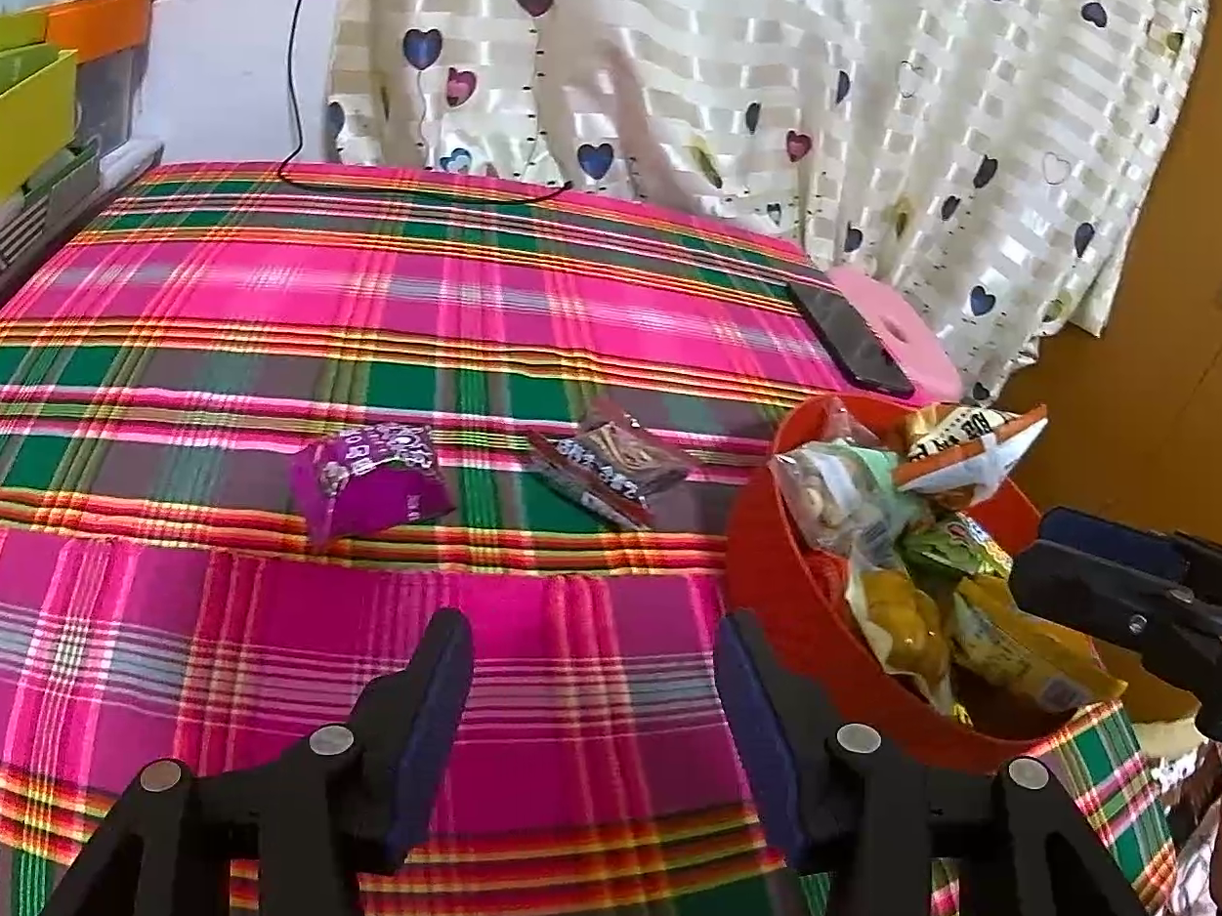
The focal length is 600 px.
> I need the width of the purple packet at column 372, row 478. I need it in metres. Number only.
0.043
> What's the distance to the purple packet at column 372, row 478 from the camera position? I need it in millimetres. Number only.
222
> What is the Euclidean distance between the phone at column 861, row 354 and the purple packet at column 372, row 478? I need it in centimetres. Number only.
42.4
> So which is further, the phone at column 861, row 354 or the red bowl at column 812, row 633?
phone
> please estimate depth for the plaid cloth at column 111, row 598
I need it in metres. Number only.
0.178
